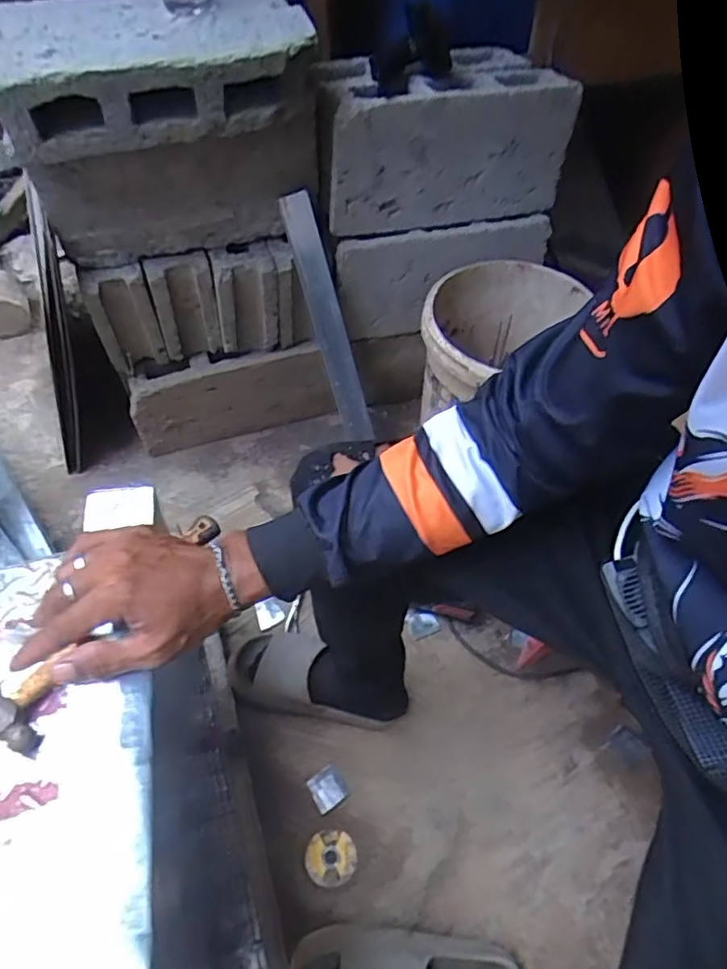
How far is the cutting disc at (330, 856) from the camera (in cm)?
82.6
